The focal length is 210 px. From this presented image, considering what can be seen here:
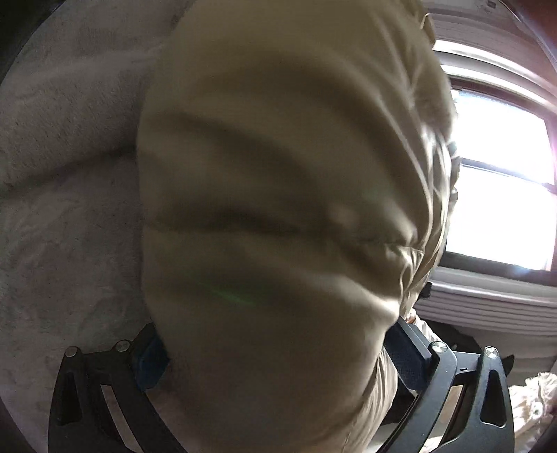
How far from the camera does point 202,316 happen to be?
62 millimetres

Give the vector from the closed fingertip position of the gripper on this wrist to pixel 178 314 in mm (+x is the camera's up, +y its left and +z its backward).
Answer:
(9, 35, 67)

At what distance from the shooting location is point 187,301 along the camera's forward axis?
0.208ft

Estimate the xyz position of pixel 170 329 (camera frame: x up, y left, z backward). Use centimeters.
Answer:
(-3.3, 4.0, -6.5)

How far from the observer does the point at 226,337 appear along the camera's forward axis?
61 mm

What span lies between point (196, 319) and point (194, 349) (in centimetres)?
1.2

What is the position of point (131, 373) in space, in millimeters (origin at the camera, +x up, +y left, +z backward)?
(-47, 52, -49)

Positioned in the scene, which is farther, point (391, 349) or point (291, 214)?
point (391, 349)

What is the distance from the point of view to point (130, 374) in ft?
0.158

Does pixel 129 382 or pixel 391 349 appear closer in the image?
pixel 129 382

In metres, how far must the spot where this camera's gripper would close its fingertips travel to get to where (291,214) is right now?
0.082

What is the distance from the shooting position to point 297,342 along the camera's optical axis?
6.0cm

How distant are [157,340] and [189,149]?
7.2 cm

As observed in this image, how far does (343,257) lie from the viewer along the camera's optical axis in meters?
0.064

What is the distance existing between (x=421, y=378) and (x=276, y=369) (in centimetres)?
5.5

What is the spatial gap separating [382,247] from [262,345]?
5.1cm

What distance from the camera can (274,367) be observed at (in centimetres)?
6.0

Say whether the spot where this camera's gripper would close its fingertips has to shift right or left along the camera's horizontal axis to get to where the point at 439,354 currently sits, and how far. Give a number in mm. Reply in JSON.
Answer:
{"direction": "right", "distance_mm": 60}

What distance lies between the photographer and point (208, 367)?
0.061 metres

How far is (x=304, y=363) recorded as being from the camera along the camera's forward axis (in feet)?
0.198

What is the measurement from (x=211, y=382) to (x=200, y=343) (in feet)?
0.053

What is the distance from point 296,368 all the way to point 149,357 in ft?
0.182

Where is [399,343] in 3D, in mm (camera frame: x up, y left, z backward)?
(-48, -53, -79)
